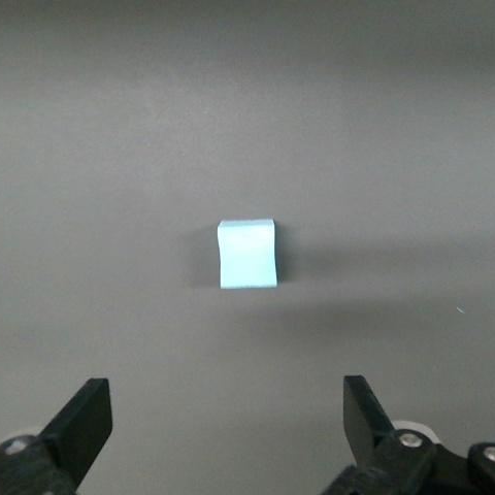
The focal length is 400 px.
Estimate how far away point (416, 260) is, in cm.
46.1
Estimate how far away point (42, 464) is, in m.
0.10
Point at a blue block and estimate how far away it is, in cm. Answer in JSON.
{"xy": [246, 241], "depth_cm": 39.6}
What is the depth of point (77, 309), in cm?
47.6
